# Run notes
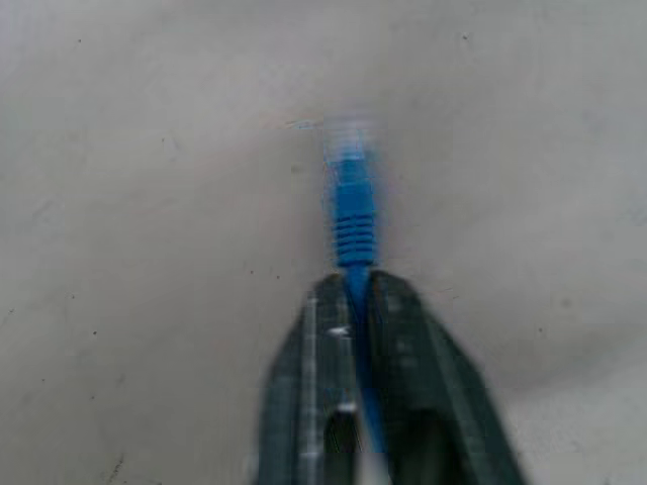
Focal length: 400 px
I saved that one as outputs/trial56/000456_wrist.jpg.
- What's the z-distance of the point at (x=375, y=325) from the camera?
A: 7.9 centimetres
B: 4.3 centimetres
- A
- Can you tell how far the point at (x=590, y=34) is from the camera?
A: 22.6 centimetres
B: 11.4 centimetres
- B
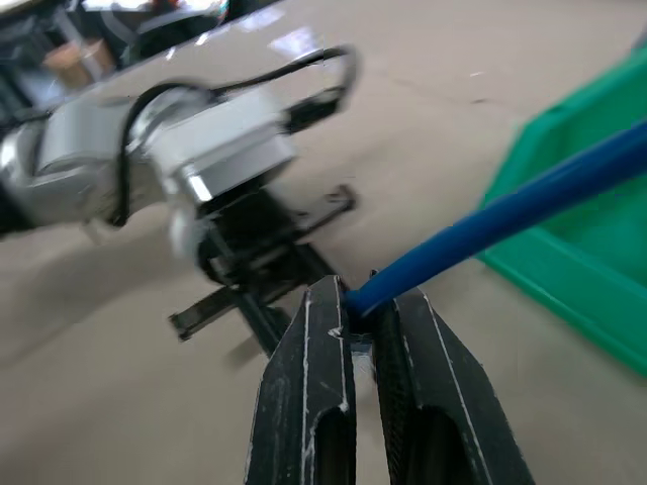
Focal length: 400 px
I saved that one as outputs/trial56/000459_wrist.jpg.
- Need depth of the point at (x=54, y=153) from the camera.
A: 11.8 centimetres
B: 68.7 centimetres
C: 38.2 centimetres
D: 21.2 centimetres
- D
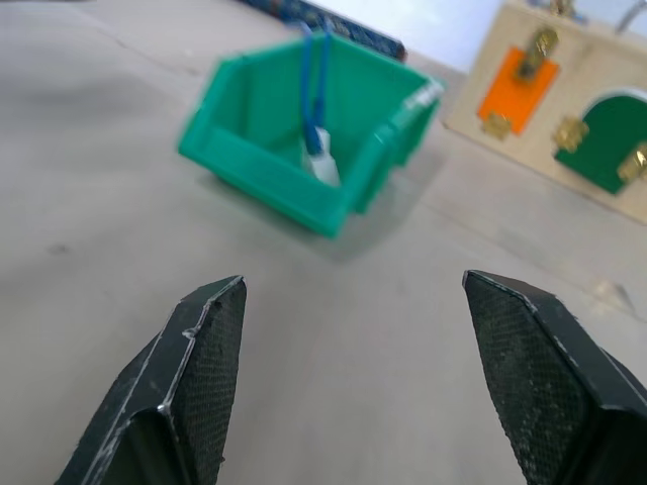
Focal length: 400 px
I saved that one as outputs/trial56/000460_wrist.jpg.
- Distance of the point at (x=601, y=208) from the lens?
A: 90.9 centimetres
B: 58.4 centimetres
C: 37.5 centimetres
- C
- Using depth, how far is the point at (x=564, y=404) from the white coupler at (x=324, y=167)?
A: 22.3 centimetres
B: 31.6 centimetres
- A
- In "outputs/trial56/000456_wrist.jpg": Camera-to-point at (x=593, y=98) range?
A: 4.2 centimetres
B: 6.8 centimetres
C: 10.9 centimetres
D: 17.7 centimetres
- C
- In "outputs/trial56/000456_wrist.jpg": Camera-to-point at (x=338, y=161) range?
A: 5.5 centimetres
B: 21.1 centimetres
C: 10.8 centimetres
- C
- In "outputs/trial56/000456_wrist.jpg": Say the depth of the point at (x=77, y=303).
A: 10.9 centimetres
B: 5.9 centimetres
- A
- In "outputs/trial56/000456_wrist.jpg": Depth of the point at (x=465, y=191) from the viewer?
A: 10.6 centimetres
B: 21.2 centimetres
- A
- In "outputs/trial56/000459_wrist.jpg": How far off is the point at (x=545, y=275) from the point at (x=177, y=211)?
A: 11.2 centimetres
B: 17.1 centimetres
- B
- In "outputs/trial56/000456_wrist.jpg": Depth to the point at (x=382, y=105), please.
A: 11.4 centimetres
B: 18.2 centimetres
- A
